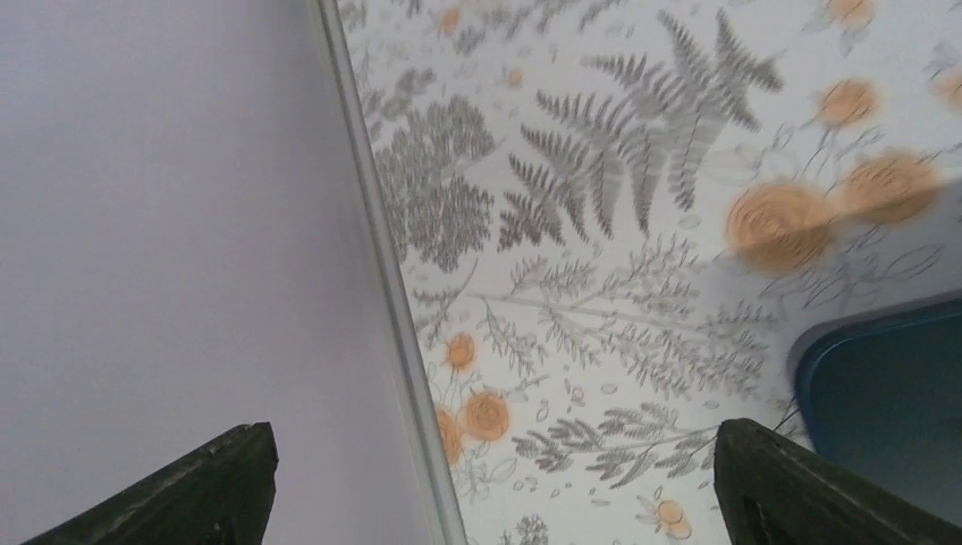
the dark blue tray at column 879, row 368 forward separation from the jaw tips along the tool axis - 8.8 cm.
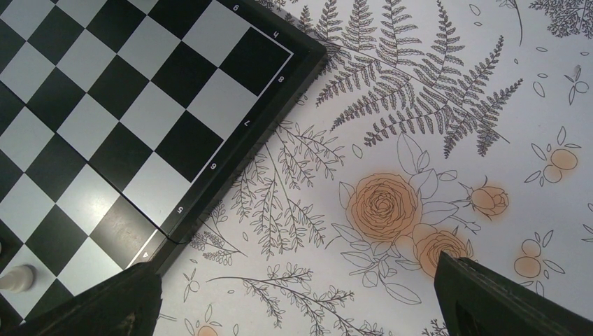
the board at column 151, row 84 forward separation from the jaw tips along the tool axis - 11.5 cm.
